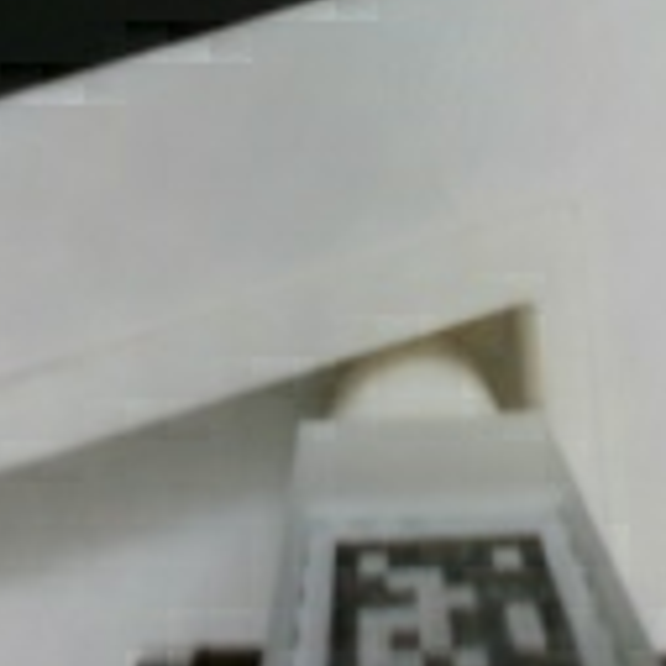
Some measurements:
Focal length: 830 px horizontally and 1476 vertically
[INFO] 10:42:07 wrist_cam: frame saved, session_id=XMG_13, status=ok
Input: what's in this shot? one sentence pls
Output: A blurry close-up of a pale part carrying a black-and-white pixel-patterned tag, next to a white angled panel or frame with a rounded white shape showing in its corner.
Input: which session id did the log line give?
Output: XMG_13
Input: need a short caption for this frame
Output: Tagged pale part by white frame corner
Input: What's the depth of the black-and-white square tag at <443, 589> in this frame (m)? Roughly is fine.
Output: 0.07 meters.
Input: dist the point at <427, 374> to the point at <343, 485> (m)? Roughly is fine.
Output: Roughly 0.03 meters in a straight line.
